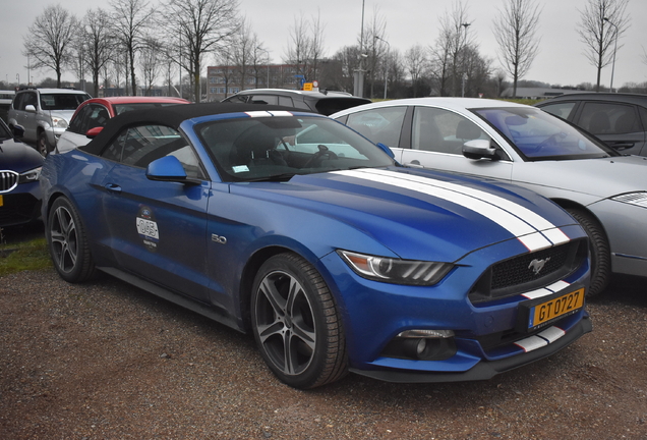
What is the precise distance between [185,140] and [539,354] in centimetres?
244

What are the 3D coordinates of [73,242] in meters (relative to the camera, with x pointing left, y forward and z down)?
(2.02, 4.84, 0.18)

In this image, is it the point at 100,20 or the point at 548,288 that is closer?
the point at 548,288

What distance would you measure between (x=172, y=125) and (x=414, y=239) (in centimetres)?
203

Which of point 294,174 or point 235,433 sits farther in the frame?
point 294,174

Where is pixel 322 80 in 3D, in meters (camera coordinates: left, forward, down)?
(0.04, 44.69, -10.37)

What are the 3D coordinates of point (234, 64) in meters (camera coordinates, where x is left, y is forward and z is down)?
(6.73, 45.28, -11.74)

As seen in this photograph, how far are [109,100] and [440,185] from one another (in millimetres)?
7795

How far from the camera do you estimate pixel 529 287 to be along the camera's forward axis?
2947 mm

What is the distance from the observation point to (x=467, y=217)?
2957 millimetres

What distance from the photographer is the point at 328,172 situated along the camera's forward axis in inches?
148

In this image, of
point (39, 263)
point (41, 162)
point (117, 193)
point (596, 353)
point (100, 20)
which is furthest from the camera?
point (100, 20)

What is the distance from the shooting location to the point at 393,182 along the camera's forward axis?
3.52m

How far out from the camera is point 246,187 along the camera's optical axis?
3404mm

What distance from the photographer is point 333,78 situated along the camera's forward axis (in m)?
48.7

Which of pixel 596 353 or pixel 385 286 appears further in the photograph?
pixel 596 353

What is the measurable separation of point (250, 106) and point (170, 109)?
0.57 metres

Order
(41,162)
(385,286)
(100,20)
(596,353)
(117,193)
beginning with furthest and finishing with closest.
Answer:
(100,20), (41,162), (117,193), (596,353), (385,286)

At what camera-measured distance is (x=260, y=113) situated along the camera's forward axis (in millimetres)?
4152

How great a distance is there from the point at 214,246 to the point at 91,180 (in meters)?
1.67

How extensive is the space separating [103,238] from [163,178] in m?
1.20

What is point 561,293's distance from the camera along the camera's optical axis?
3.03 metres

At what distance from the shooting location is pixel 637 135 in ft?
23.0
